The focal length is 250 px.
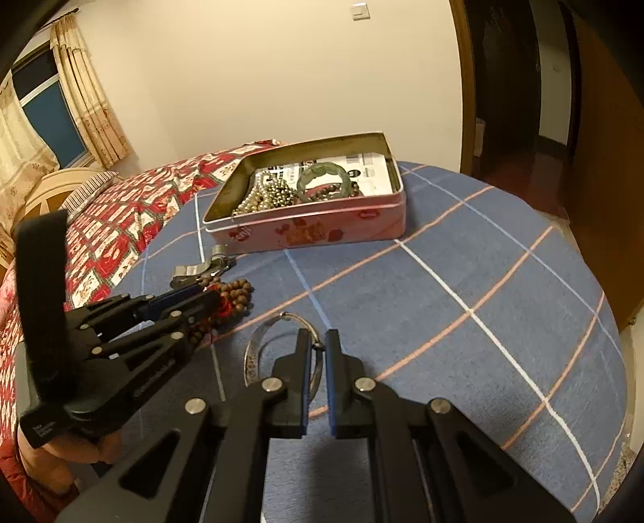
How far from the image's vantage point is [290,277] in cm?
21.4

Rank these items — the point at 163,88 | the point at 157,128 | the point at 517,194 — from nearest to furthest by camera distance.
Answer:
the point at 517,194 → the point at 163,88 → the point at 157,128

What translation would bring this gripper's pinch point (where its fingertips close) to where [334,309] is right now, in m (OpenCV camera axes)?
(0.014, -0.011, 0.053)

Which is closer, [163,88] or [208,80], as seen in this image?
[208,80]

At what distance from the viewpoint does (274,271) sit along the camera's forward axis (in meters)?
0.224

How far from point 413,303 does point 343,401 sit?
0.115 meters

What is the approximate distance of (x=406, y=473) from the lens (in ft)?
0.134

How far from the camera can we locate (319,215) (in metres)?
0.205

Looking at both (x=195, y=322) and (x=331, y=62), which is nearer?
(x=195, y=322)

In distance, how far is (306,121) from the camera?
126.1 centimetres

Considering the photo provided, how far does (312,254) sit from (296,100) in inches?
53.65

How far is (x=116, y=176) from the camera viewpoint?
1236mm

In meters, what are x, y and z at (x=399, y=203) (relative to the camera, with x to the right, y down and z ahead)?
(0.069, -0.058, 0.186)

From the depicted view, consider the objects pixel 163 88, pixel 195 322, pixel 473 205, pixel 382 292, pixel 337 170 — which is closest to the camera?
pixel 195 322

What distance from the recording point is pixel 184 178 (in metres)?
0.479

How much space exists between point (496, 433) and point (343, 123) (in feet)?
4.732

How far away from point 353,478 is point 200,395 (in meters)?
0.122

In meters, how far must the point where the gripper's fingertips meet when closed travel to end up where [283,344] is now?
0.051

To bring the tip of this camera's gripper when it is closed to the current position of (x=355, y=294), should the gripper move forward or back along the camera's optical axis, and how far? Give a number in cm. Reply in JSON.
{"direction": "forward", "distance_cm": 5.7}

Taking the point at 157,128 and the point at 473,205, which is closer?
the point at 473,205

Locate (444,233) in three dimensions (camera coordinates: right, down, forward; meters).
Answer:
(0.119, -0.038, 0.201)

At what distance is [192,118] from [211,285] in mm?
2004

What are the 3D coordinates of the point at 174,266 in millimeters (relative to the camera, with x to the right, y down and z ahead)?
(-171, -10, 267)

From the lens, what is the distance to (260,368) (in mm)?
163

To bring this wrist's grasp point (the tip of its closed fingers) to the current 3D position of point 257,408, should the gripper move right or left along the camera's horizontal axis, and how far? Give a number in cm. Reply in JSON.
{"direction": "left", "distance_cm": 1.8}

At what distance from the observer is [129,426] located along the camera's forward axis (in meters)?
0.138

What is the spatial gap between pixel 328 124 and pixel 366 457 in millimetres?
1473
